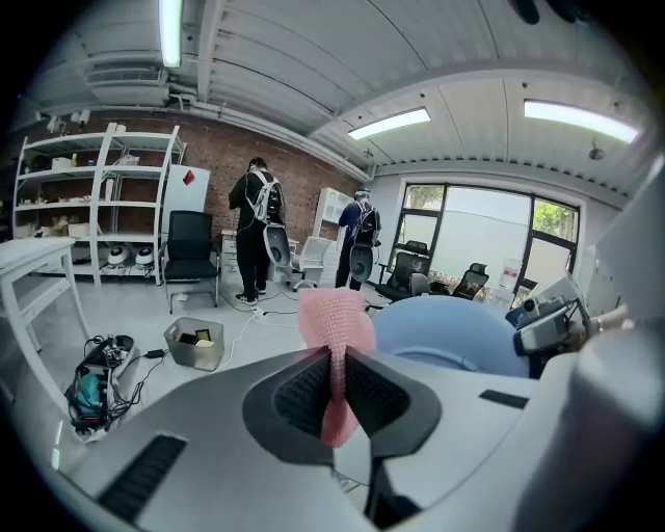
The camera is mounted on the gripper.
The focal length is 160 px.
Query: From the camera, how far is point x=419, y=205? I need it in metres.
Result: 3.03 metres
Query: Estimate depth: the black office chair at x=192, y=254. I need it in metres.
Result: 1.30 metres
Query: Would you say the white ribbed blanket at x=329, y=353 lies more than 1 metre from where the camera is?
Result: no white ribbed blanket visible
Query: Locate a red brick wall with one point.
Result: x=212, y=166
